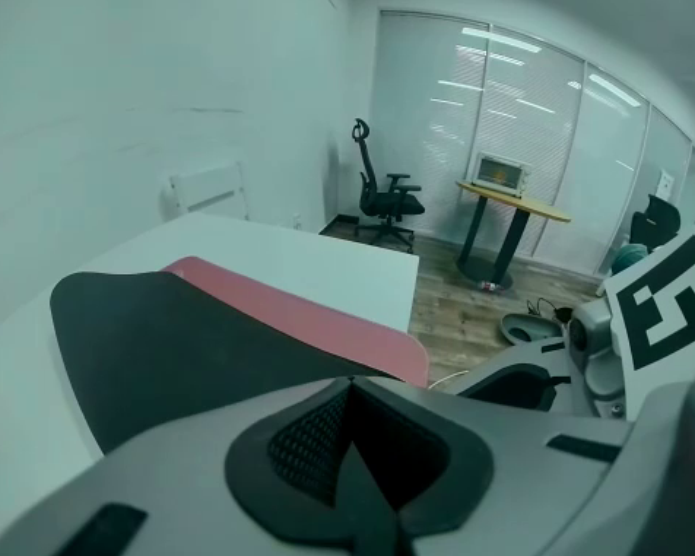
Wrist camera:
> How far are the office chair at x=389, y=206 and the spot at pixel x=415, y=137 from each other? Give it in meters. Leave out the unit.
0.90
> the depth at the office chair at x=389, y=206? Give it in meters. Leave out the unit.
1.97
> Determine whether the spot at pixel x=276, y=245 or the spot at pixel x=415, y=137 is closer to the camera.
spot at pixel x=276, y=245
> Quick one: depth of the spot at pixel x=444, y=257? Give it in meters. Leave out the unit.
2.15
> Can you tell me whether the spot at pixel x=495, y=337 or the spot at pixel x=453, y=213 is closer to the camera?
spot at pixel x=495, y=337
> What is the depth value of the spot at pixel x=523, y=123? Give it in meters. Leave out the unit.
1.65
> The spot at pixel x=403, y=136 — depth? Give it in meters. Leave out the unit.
2.08
